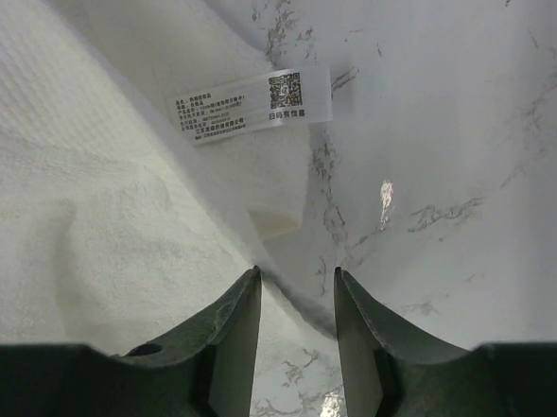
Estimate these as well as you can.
**Question:** If the hand keeps moving straight where it points, how far until the fingertips are level with the white cloth seen at <127, 229>?
**Answer:** 51 mm

**Question:** Which way must you shift to be aligned with the white cloth seen at <127, 229>: left or right?
**Answer:** left

**Question:** Does the hand's line of travel pass the care label seen at <288, 96> at a distance of 20 mm or less? (Y/N)
**Answer:** N

**Question:** Where along the depth axis is the care label seen at <288, 96>, counting from the camera?
**Answer:** 172 mm

